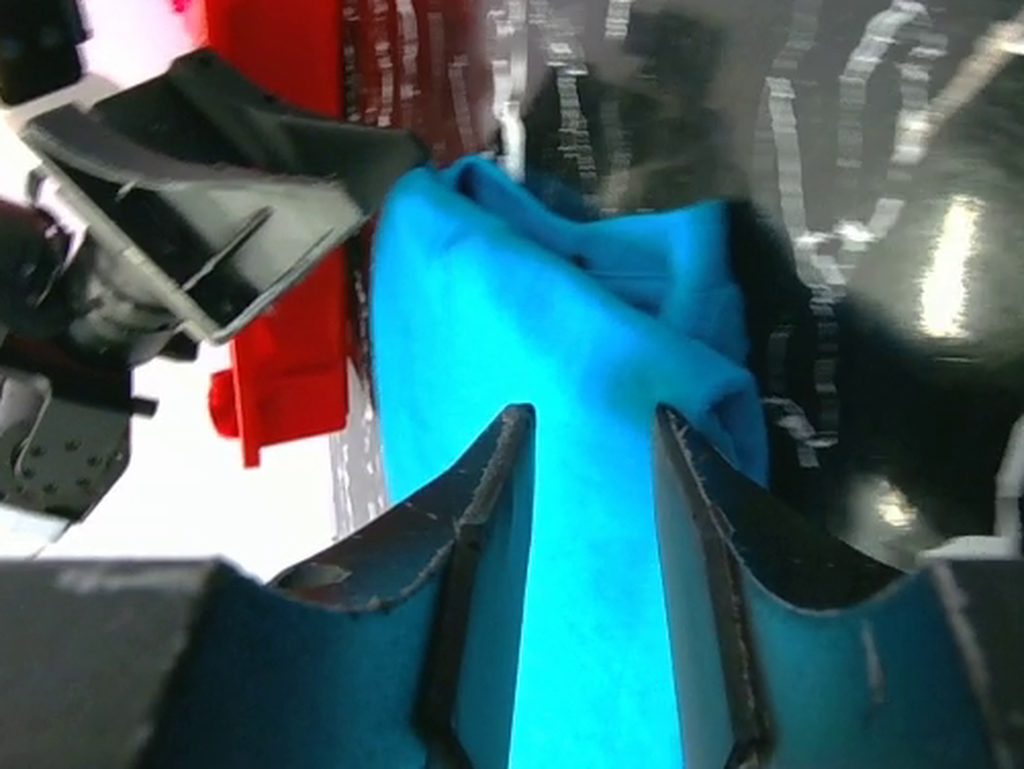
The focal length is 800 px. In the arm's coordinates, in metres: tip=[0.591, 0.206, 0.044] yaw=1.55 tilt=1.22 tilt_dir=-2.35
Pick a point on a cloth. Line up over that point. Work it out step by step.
Cloth: pixel (593, 637)
Where the gripper would land: (633, 413)
Offset right in the picture: about -0.026 m
Offset up in the picture: about -0.061 m
Picture right, in the arm's axes = (cos(yaw), sin(yaw)) = (cos(1.55), sin(1.55)) = (0.021, 1.000)
Picture up, in the arm's axes = (-sin(yaw), cos(yaw)) = (-1.000, 0.021)
Move = offset right * picture right + offset up * picture up = -0.026 * (0.021, 1.000) + (-0.061) * (-1.000, 0.021) = (0.060, -0.027) m
New position = tip + move = (0.591, 0.206) + (0.060, -0.027) = (0.651, 0.179) m
Distance to move = sqrt(0.060^2 + (-0.027)^2) = 0.066 m
Lined up already (within 0.02 m)? 0.066 >= 0.02, so no
